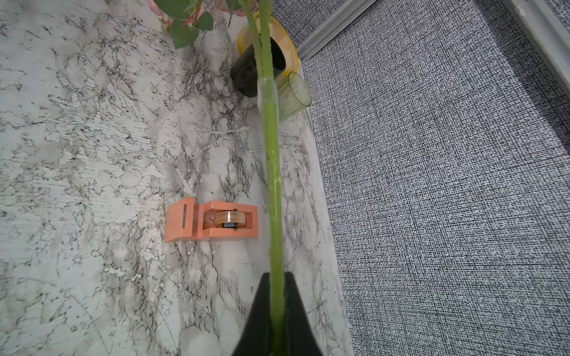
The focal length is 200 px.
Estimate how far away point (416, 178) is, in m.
0.476
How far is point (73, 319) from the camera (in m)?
0.190
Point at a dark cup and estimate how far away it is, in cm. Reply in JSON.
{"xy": [244, 69], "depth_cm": 42.0}
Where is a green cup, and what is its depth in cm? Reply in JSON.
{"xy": [294, 93], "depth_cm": 47.6}
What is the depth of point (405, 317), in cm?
43.3
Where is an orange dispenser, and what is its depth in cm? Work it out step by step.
Location: (214, 220)
Edges: (166, 219), (257, 217)
Size in the image = √((257 - 166)² + (219 - 217)²) = 91 px
True size ≈ 12.5 cm
Distance from the camera = focal length × true size / size in the image = 200 × 12.5 / 91 = 27.5 cm
